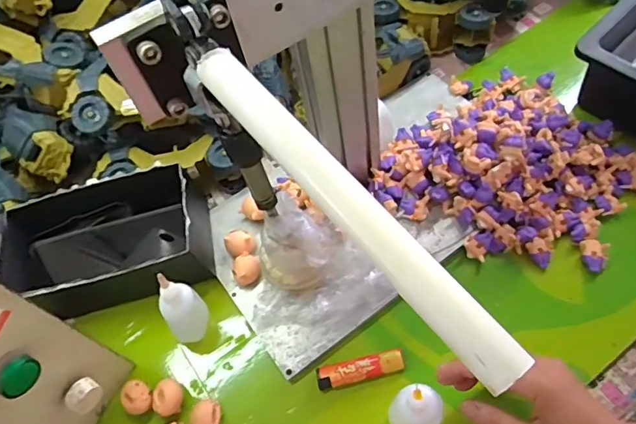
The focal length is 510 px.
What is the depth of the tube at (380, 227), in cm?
21.5
